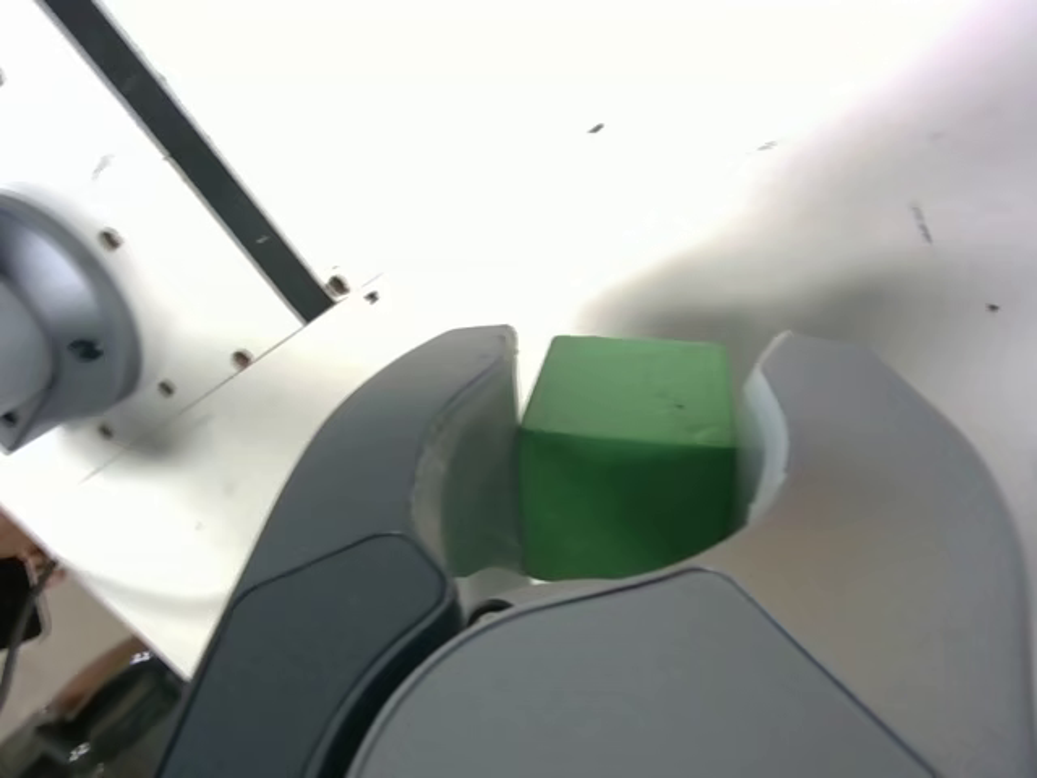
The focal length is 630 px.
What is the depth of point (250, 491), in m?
0.311
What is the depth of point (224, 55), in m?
0.206
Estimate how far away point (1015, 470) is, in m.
0.203
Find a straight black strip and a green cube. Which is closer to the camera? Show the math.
Straight black strip: at (214, 179), depth ≈ 23.0 cm
Green cube: at (627, 465), depth ≈ 10.9 cm
Depths: 10.9 < 23.0
Answer: green cube
